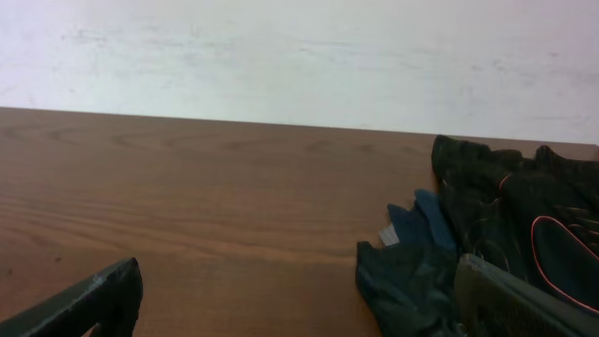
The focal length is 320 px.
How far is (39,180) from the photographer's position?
0.42m

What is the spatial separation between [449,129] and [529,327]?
61.1 centimetres

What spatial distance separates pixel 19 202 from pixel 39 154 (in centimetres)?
12.8

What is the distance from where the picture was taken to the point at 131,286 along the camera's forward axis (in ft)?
0.30

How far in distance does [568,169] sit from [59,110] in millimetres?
920

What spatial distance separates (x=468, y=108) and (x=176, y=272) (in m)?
0.56

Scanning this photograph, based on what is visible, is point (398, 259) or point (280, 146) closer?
point (398, 259)

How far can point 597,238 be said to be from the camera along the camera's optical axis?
28.4 cm

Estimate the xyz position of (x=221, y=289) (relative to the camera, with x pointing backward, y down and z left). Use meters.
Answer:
(-0.292, 0.110, 0.071)

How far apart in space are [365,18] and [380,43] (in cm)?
4.9

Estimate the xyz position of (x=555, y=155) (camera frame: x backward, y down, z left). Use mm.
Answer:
(-535, -21, -426)

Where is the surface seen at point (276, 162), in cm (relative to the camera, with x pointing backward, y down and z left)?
(-49.5, -0.9, 3.5)

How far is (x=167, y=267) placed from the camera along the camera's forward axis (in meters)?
0.31

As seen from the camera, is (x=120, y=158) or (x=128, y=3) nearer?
(x=120, y=158)

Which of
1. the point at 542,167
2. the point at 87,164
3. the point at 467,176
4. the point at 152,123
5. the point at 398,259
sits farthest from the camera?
the point at 152,123

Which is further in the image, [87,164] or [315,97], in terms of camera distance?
[315,97]

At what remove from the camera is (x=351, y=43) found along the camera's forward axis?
1.783 feet

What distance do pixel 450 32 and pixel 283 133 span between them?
0.33m

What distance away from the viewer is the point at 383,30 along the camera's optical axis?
53.2cm

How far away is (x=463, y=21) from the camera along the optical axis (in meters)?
0.52

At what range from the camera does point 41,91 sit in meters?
0.60

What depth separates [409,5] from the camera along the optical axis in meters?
0.51

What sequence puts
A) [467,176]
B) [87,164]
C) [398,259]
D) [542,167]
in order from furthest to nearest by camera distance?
[542,167] → [87,164] → [467,176] → [398,259]
